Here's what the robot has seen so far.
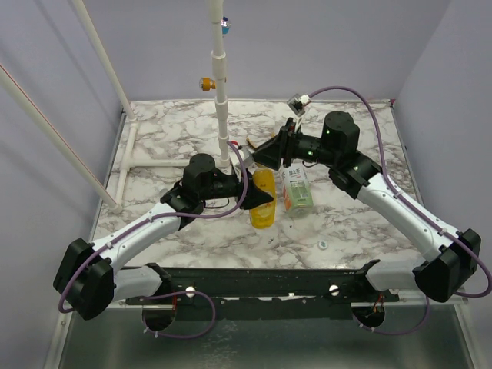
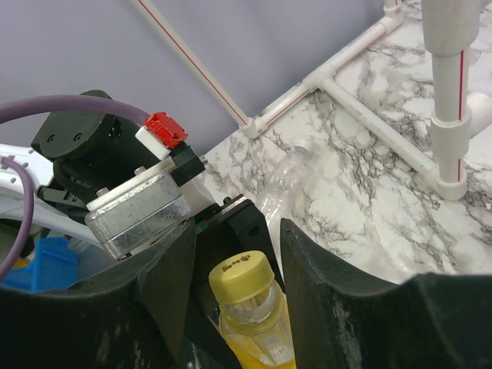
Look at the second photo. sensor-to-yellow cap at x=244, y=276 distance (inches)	5.0
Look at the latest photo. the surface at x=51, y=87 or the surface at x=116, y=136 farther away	surface at x=51, y=87
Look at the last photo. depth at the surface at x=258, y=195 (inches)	23.8
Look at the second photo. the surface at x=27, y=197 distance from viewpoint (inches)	10.7
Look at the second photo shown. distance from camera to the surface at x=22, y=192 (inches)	11.3
